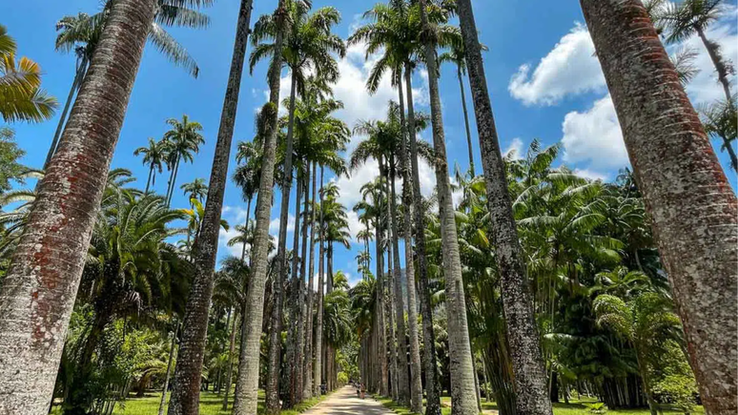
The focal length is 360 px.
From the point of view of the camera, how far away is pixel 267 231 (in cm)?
1052

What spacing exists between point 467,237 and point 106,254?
47.7ft

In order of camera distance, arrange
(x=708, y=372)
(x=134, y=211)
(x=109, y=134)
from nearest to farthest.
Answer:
(x=708, y=372)
(x=109, y=134)
(x=134, y=211)

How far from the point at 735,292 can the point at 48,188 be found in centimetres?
594

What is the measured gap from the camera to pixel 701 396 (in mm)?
2701

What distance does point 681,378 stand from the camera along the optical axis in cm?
1079

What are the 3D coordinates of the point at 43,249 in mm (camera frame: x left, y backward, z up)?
(3022, -3377, -389)

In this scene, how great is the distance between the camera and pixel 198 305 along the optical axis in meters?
7.39

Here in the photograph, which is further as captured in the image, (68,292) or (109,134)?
(109,134)

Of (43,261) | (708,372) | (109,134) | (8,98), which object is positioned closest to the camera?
(708,372)

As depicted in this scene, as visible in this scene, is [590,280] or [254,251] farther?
[590,280]

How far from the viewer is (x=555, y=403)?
90.3 feet

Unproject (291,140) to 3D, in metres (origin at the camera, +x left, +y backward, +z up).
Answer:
(3.67, -17.17, 3.15)

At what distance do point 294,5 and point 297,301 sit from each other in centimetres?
1547

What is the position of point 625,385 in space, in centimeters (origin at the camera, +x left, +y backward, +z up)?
(-1699, -2406, -1179)

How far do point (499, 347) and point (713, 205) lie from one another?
1341cm

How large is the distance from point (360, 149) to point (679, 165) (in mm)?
23493

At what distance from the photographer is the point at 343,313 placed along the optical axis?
46406mm

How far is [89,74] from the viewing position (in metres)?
4.18

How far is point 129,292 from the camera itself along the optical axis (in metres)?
13.4

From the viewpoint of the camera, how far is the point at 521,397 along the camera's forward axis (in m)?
5.78

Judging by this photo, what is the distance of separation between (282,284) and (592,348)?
21.0 m

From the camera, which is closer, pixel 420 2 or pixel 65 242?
pixel 65 242
